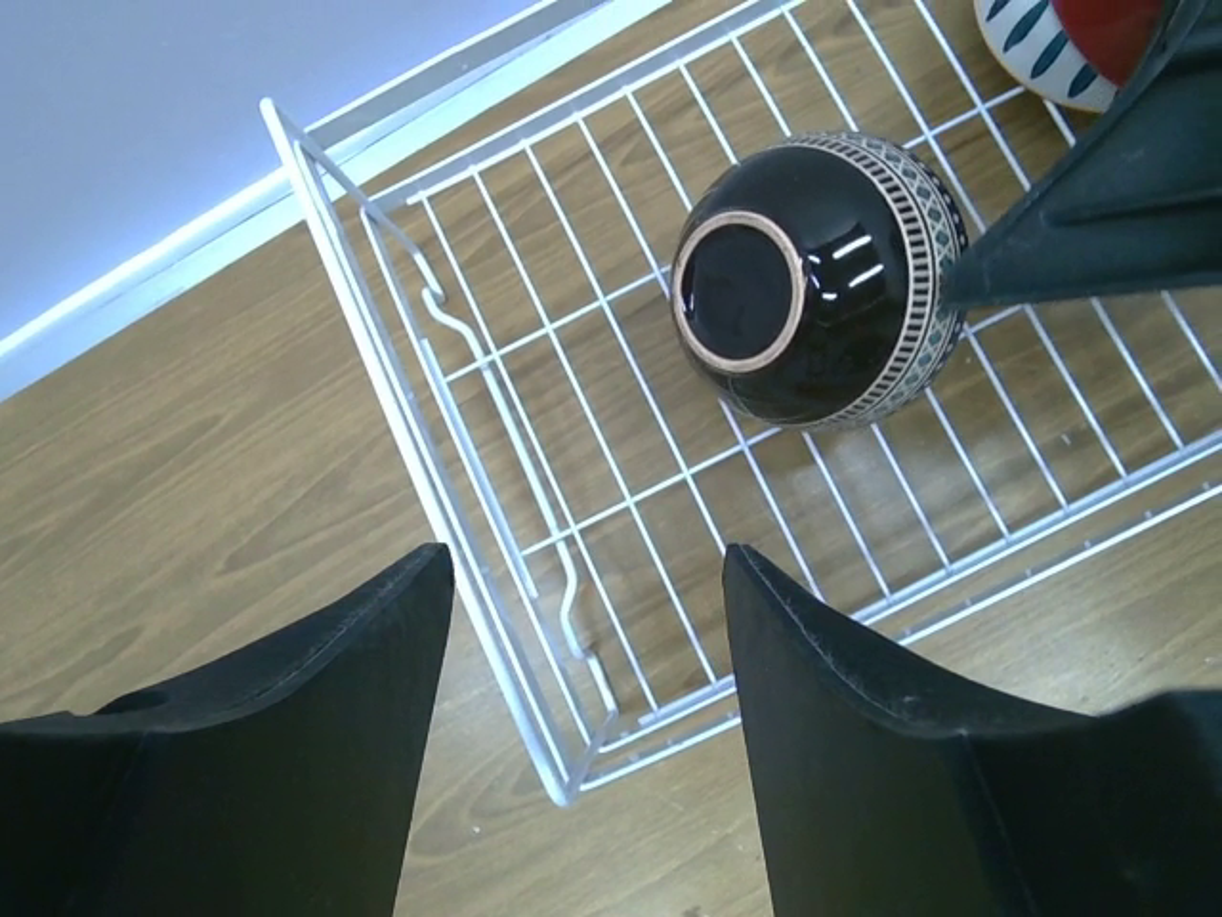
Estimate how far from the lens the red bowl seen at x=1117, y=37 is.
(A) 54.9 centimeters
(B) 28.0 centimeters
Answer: B
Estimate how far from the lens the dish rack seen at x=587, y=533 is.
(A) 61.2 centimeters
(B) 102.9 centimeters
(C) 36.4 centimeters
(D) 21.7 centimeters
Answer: C
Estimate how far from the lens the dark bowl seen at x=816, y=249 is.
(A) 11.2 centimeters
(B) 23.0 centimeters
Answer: B
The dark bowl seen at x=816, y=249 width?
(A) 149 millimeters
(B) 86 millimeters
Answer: B
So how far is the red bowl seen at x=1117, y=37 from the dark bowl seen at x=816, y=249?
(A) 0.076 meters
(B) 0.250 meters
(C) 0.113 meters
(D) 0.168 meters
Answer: D
